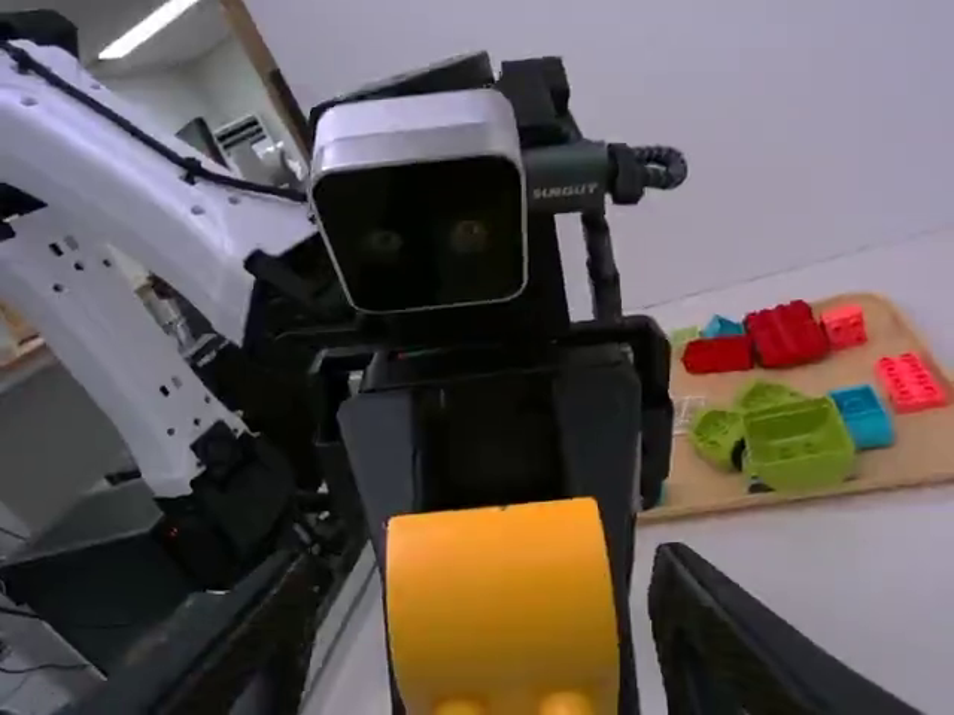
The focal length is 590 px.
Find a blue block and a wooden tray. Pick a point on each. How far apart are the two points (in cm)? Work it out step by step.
Blue block: pixel (863, 416), depth ≈ 43.1 cm
Wooden tray: pixel (910, 452), depth ≈ 41.2 cm
Difference across the image ≈ 3.2 cm
Depth difference = 43.1 - 41.2 = 1.9 cm
Straight-line distance = √(difference across the image² + depth difference²) = √(3.2² + 1.9²) = 3.7 cm
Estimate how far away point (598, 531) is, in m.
0.084
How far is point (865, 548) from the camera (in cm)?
36.8
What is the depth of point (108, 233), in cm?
27.8
